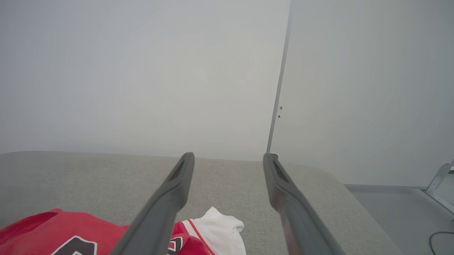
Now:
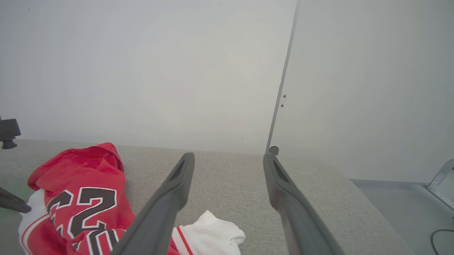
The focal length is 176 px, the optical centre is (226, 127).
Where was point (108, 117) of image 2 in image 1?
[121, 130]
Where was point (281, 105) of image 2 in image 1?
[278, 116]
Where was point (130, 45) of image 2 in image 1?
[142, 66]
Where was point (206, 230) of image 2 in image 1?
[212, 222]
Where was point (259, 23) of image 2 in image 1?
[254, 45]
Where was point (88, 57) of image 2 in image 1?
[105, 77]
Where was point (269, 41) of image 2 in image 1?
[264, 60]
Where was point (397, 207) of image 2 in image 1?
[395, 211]
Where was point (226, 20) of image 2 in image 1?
[225, 44]
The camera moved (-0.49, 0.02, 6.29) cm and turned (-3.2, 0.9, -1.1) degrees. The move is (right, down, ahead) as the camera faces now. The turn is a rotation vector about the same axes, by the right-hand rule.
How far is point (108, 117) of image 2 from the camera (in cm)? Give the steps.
Same point in image 1: (121, 130)
Lens distortion: small
With the camera's turn undone = (121, 130) rotated by (3.2, -0.9, 1.1) degrees = (117, 118)
Shift in x = 117 - 108 = 9 px, too small to triangulate
Depth ≈ 62.3 cm
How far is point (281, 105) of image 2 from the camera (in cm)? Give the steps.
Same point in image 1: (278, 116)
Lens distortion: small
With the camera's turn undone = (278, 116) rotated by (3.2, -0.9, 1.1) degrees = (276, 107)
Shift in x = 276 - 281 = -5 px, too small to triangulate
Depth ≈ 66.1 cm
